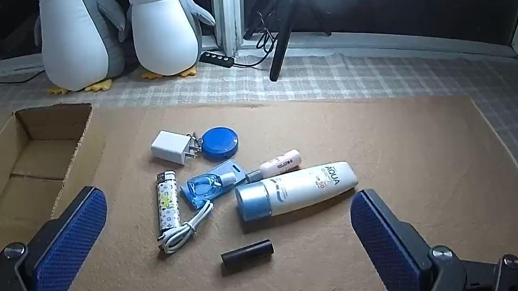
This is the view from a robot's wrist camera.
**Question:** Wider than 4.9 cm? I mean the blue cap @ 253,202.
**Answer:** No

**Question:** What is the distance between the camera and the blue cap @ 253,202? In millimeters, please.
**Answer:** 296 mm

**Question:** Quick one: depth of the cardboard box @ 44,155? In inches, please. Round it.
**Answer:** 15 in

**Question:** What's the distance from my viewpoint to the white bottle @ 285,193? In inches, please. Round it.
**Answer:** 12 in

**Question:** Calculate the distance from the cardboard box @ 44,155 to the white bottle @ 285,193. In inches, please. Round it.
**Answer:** 14 in

